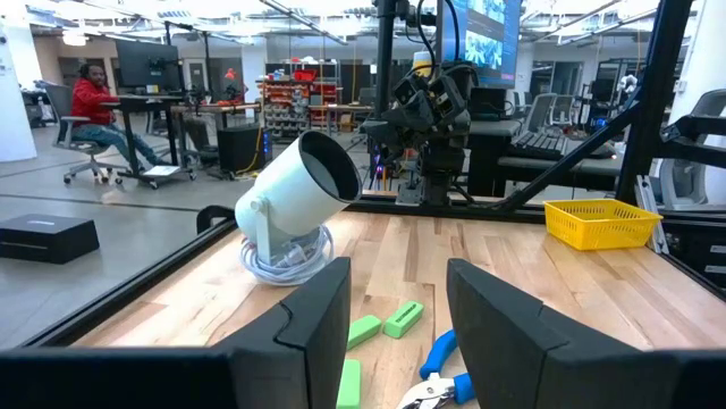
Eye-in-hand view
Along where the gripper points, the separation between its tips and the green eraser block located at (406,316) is 17 cm.
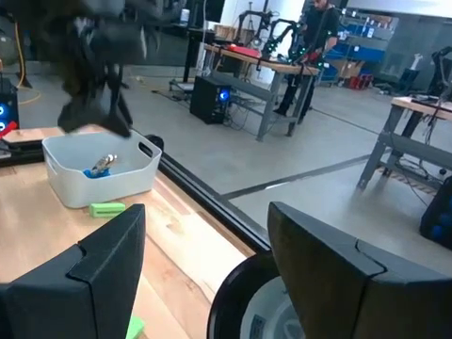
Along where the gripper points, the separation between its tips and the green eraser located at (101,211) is 36 cm.
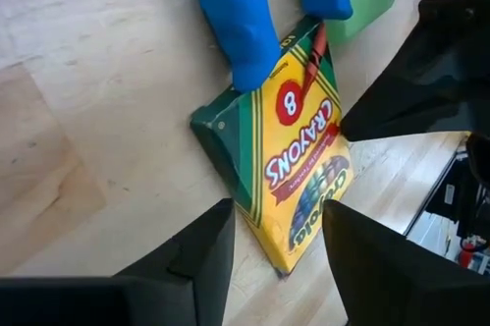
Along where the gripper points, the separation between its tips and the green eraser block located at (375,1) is 8 cm.
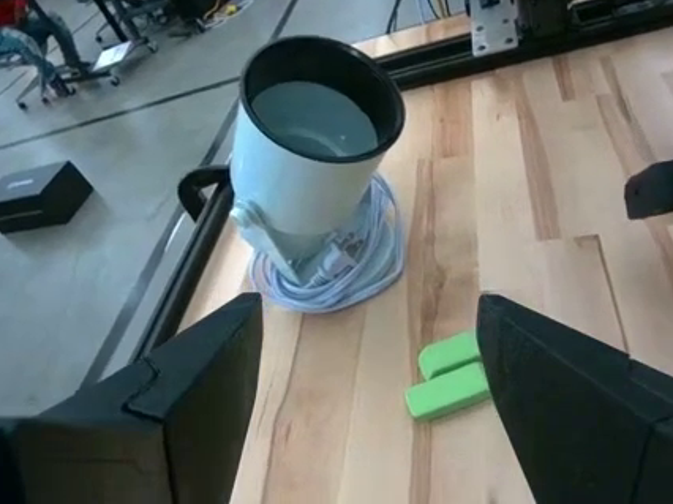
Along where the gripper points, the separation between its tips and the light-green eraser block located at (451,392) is 17 cm.
